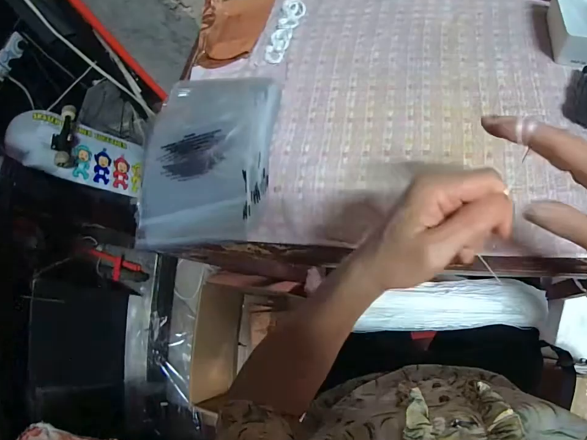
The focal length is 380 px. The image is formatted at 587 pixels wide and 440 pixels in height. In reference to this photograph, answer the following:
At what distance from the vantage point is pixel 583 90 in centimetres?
41.7

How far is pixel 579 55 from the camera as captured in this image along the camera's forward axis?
418 mm

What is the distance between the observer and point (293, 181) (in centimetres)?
53.7

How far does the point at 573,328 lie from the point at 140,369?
1.35 m

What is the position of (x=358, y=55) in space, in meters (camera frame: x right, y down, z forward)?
(0.094, -0.267, 0.568)

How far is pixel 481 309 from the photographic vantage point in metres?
0.54

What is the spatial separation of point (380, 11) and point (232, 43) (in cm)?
28.2

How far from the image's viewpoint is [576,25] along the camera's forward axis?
389mm

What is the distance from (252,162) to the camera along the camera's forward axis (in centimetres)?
54.6

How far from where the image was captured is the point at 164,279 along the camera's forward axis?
1.29m

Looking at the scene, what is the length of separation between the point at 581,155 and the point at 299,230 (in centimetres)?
36.9

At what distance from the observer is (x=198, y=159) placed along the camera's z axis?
575 millimetres

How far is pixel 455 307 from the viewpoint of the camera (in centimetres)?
55.2

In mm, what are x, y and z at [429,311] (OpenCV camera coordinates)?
(213, 149, 564)

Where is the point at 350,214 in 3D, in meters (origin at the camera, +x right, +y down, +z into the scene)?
(0.075, -0.007, 0.492)
